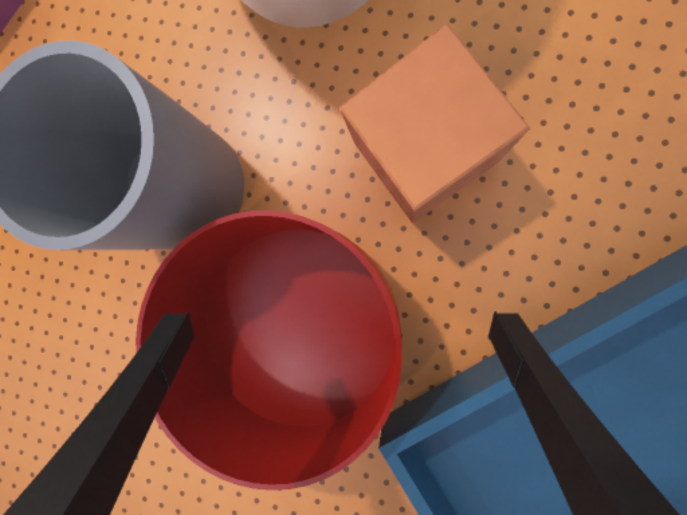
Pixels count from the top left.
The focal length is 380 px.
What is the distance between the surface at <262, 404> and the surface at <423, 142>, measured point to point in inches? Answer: 6.0 inches.
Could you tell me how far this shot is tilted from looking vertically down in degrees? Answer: 9 degrees.
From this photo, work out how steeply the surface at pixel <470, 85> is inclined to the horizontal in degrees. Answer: 0 degrees.
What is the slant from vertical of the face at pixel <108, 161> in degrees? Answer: 3 degrees.
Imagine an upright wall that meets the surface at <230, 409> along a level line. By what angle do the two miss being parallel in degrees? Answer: 3 degrees.
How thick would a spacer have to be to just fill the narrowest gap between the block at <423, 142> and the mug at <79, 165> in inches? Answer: 2.4 inches.
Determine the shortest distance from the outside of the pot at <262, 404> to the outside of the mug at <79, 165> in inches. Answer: 0.3 inches.
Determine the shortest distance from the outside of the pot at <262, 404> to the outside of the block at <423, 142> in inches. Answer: 1.0 inches.
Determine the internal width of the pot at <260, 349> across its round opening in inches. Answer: 4.2 inches.
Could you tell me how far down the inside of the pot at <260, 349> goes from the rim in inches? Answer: 1.9 inches.
